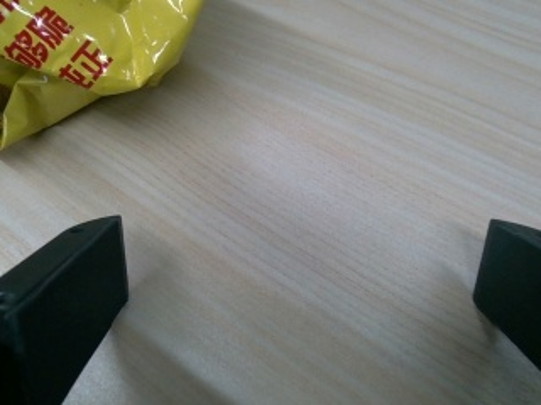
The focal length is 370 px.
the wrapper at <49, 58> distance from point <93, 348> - 72 millimeters
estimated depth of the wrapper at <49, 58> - 91 millimeters
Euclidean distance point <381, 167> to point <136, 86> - 77 millimeters
